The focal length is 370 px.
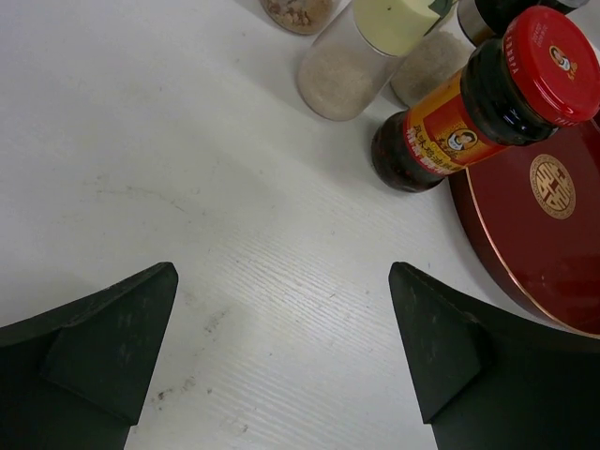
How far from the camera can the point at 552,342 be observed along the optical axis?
6.7 centimetres

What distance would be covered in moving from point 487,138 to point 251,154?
0.488 feet

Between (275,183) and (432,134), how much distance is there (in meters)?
0.109

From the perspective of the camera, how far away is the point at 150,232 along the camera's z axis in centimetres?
21.9

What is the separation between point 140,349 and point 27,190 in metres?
0.140

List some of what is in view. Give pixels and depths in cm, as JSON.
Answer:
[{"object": "red-capped bottle", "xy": [469, 112], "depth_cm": 20.7}, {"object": "pale-capped shaker", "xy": [361, 56], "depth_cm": 22.8}]

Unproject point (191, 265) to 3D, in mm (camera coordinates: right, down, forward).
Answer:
(-62, 22, 224)

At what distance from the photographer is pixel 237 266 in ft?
0.770

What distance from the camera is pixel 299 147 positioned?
271 mm

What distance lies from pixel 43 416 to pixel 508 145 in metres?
0.241

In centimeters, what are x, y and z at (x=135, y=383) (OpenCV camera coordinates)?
(-5.0, 4.9, 11.5)

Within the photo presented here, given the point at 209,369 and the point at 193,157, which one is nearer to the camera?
the point at 209,369

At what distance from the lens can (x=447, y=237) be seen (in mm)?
309

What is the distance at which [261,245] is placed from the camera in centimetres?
24.4

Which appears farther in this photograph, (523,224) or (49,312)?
(523,224)

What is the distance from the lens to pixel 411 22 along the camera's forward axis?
0.198 m

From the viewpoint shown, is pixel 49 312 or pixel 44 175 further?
pixel 44 175

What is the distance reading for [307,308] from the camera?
0.247m
